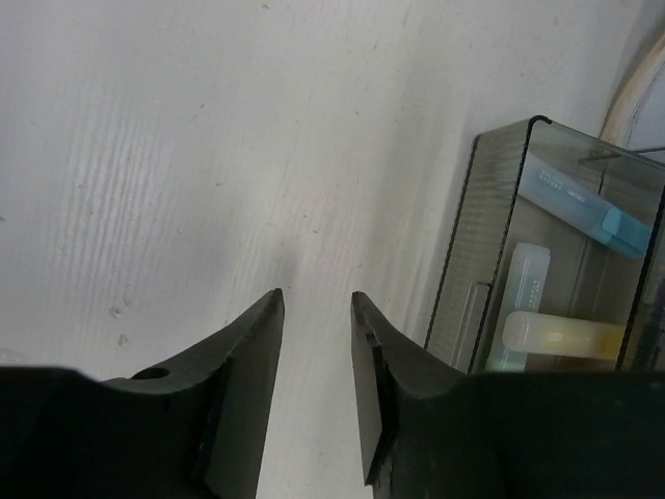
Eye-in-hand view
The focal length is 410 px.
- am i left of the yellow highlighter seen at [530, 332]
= yep
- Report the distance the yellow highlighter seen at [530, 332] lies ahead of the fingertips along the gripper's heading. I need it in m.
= 0.032
